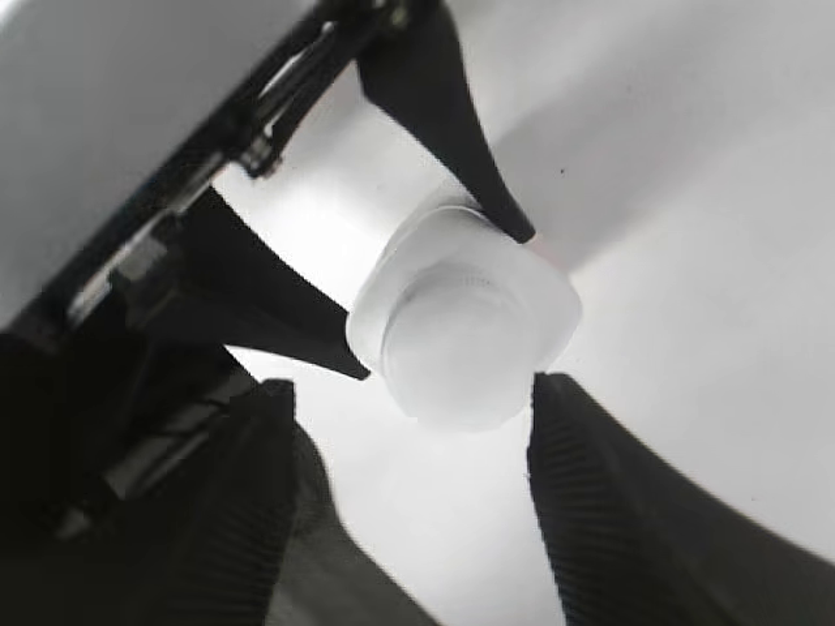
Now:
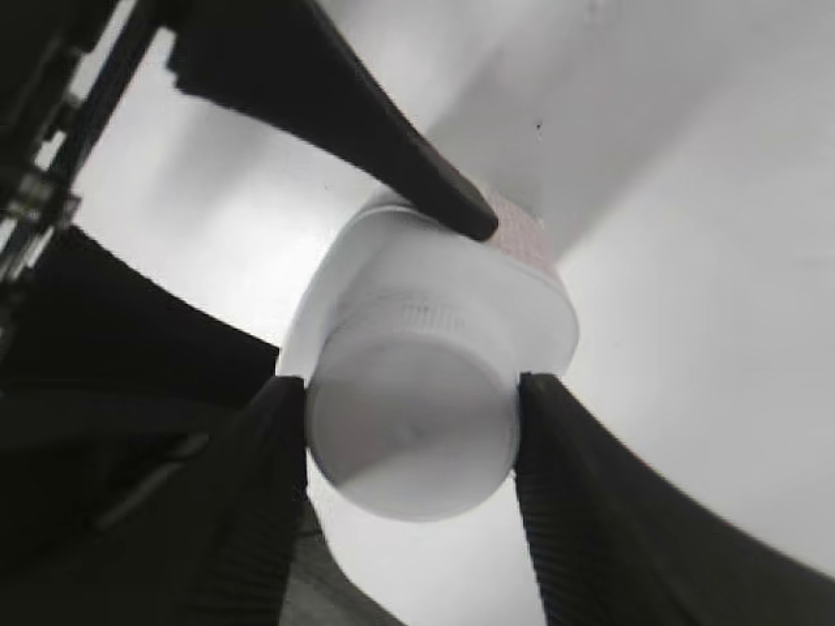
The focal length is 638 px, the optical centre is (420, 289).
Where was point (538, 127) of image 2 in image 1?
[561, 171]
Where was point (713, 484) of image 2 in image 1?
hidden
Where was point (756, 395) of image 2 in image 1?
[703, 416]
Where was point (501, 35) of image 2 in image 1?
[545, 95]
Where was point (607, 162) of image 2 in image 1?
[612, 207]
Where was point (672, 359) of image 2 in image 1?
[640, 376]
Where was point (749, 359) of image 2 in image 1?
[702, 384]
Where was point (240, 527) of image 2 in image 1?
on the gripper
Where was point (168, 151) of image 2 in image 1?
hidden
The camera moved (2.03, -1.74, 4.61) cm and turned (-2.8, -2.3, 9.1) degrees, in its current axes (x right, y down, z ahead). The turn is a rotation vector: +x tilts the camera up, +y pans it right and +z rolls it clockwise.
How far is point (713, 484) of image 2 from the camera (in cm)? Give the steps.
Same point in image 1: hidden, so can't triangulate
Estimated depth ≈ 24.4 cm
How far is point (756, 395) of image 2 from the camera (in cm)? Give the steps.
Same point in image 1: (703, 416)
Lens distortion: small
With the camera's turn undone = (703, 416) rotated by (2.8, 2.3, -9.1) degrees = (746, 337)
Shift in y = 337 - 395 = -58 px
Pixels from centre = 337 - 289 = 48 px
Depth = (focal length × move down - pixels from centre × move ahead) / shift = (638 × (-1.74) - 48 × 4.61) / (-58) = (-1110.12 - 221.28) / (-58) = -1331.4 / (-58) = 23.0 cm
